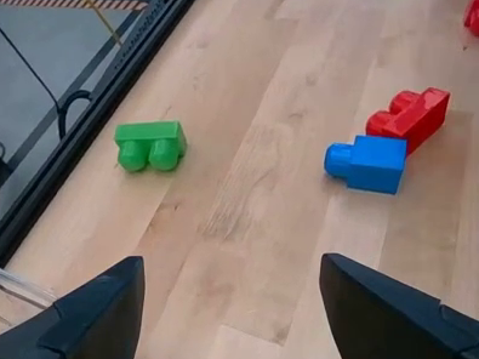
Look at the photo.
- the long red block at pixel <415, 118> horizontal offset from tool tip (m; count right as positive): +0.167
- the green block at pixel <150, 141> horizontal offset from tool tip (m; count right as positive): -0.054
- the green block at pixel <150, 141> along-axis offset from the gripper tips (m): 0.276
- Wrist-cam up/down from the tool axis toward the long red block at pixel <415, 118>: up
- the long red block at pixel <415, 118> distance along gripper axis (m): 0.228
